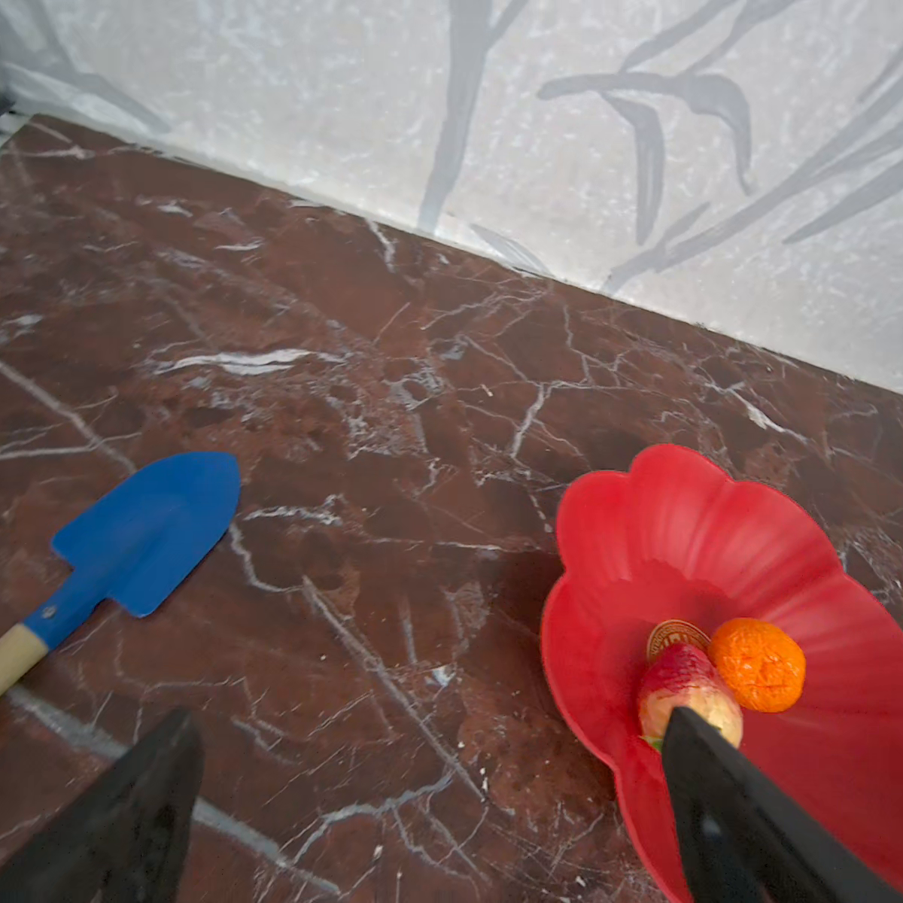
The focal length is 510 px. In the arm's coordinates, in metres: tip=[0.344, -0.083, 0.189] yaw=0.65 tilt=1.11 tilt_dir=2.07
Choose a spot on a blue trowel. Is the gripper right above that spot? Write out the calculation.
Blue trowel: pixel (135, 543)
Going straight down, the gripper lands at: (310, 800)
Gap right in the picture: about -0.104 m
Gap up in the picture: about 0.103 m
Picture right, in the arm's axes = (cos(yaw), sin(yaw)) = (cos(0.65), sin(0.65)) = (0.796, 0.605)
Picture up, in the arm's axes = (-sin(yaw), cos(yaw)) = (-0.605, 0.796)
Move = gap right * picture right + gap up * picture up = -0.104 * (0.796, 0.605) + 0.103 * (-0.605, 0.796) = (-0.145, 0.019) m
New position = tip + move = (0.344, -0.083) + (-0.145, 0.019) = (0.199, -0.064) m
Length of the move = sqrt((-0.145)^2 + 0.019^2) = 0.146 m
Lined up (within 0.02 m)? 0.146 >= 0.02, so no
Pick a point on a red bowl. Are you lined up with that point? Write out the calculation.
Red bowl: pixel (686, 543)
Going straight down, the gripper lands at: (310, 800)
Gap right in the picture: about 0.242 m
Gap up in the picture: about 0.144 m
Picture right, in the arm's axes = (cos(yaw), sin(yaw)) = (cos(0.65), sin(0.65)) = (0.796, 0.605)
Picture up, in the arm's axes = (-sin(yaw), cos(yaw)) = (-0.605, 0.796)
Move = gap right * picture right + gap up * picture up = 0.242 * (0.796, 0.605) + 0.144 * (-0.605, 0.796) = (0.106, 0.261) m
New position = tip + move = (0.344, -0.083) + (0.106, 0.261) = (0.450, 0.178) m
Length of the move = sqrt(0.106^2 + 0.261^2) = 0.282 m
Lined up (within 0.02 m)? 0.282 >= 0.02, so no
